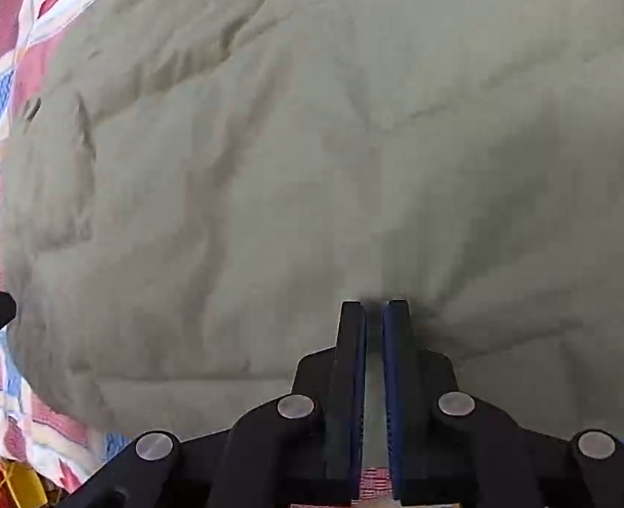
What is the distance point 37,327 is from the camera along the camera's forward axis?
230 millimetres

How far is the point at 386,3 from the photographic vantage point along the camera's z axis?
12.8cm

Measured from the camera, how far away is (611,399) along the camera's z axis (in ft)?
0.343

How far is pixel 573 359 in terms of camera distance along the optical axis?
108 mm

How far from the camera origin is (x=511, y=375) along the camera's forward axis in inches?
4.55

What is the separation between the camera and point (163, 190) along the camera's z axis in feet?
0.548

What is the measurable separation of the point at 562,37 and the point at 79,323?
0.223 m

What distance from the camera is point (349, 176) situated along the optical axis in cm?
13.4

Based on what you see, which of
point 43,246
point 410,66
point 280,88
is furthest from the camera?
point 43,246

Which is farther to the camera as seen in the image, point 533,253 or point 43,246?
point 43,246

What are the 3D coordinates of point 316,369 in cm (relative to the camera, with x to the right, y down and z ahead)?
(0.1, 2.4, 9.5)

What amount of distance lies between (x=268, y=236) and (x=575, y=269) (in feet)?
0.305

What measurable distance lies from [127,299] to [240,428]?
121 millimetres

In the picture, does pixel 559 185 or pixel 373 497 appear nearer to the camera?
pixel 559 185

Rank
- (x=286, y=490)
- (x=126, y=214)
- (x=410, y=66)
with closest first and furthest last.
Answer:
(x=286, y=490), (x=410, y=66), (x=126, y=214)

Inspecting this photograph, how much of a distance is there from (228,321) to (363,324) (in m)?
0.065

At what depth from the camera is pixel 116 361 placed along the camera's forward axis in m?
0.191

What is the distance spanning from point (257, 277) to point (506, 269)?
3.08 inches

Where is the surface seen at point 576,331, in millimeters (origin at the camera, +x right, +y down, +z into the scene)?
(69, 22, 107)

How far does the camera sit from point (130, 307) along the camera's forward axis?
7.00 inches

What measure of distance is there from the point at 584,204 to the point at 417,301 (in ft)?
0.171

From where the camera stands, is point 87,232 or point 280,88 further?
point 87,232

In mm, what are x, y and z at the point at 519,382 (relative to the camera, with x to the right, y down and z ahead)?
(56, 37, 115)
